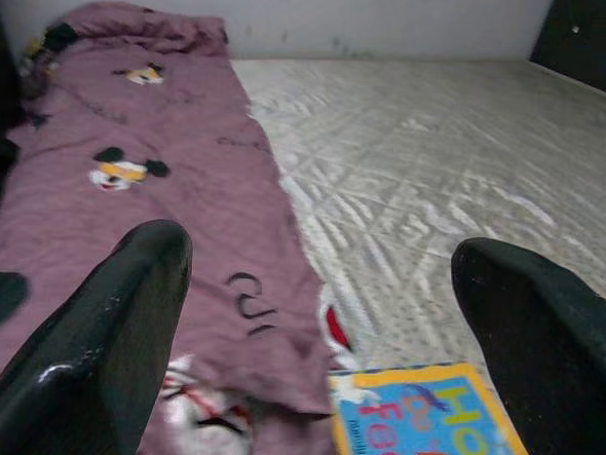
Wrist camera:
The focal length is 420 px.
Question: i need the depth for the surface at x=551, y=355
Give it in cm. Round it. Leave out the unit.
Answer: 7

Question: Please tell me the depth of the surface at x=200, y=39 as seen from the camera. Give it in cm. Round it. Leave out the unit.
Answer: 116

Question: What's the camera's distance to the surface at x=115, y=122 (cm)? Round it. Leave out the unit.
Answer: 80

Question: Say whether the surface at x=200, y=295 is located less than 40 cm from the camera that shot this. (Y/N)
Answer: N

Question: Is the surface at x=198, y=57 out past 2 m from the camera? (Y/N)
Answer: N

